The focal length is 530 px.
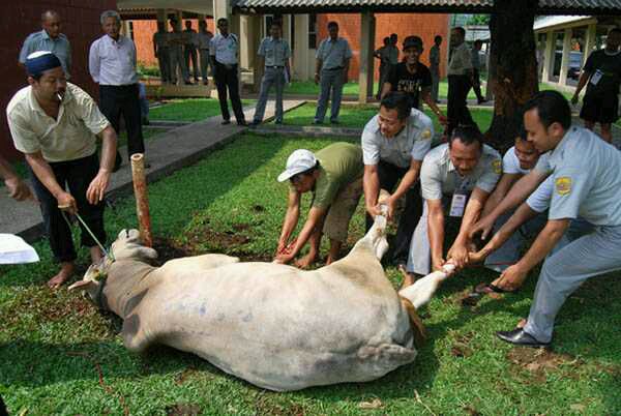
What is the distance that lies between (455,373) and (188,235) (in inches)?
114

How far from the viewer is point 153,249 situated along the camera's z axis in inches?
168

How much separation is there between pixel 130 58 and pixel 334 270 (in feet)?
16.8

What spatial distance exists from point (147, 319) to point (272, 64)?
845 cm

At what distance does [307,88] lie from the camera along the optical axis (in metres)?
20.2

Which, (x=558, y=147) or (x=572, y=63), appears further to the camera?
(x=572, y=63)

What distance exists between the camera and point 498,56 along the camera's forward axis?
657 centimetres

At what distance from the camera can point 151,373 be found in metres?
3.07

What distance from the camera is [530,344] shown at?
10.8 ft

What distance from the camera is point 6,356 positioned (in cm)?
321

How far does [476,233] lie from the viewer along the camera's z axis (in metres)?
3.77

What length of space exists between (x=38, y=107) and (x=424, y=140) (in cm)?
283

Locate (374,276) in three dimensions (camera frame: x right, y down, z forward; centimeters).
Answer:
(36, 39, 297)

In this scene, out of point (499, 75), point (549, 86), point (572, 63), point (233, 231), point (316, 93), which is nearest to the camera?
point (233, 231)

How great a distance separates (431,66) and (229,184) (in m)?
11.2

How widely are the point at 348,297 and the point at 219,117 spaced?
980 cm

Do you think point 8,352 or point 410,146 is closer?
point 8,352

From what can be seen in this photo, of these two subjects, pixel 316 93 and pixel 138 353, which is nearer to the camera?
pixel 138 353

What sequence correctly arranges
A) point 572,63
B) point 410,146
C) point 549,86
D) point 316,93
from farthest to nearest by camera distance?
point 572,63 > point 549,86 > point 316,93 > point 410,146

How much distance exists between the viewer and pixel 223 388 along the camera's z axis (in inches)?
114

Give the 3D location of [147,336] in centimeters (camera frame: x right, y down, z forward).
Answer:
(-91, 72, 293)

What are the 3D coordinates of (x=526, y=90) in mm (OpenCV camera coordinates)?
(2668, -1452, 6504)

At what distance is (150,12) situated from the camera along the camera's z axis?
2145 cm
